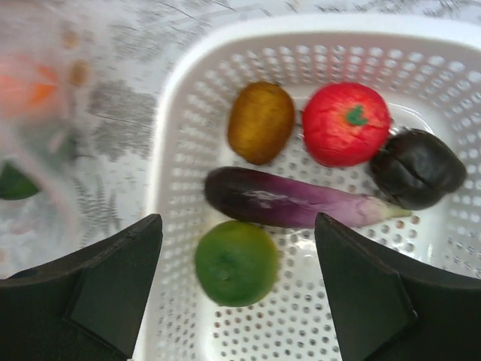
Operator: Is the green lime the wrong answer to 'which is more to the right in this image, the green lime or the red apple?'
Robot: yes
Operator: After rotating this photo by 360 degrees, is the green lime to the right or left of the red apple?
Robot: left
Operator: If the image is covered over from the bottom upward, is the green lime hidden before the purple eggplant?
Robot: yes
